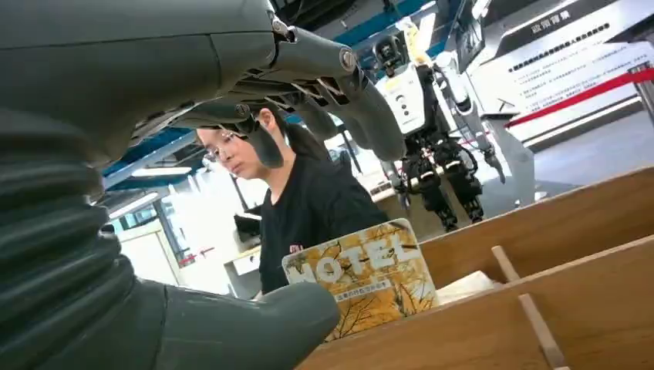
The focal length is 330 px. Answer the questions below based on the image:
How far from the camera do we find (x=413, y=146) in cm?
199.5

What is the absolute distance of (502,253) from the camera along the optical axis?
13.0 centimetres

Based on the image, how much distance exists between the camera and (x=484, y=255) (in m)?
0.14

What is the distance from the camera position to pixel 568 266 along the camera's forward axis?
10.7cm

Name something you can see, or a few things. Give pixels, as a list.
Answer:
- divider wall [493, 317]

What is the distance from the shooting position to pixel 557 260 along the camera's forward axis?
0.13 metres

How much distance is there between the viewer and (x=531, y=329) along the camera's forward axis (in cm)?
11.0
